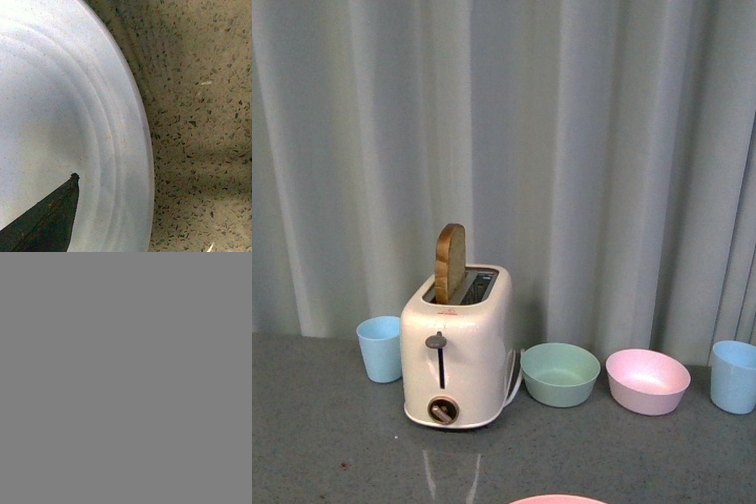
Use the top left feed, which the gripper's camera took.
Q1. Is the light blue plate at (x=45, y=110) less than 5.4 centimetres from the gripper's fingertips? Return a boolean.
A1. false

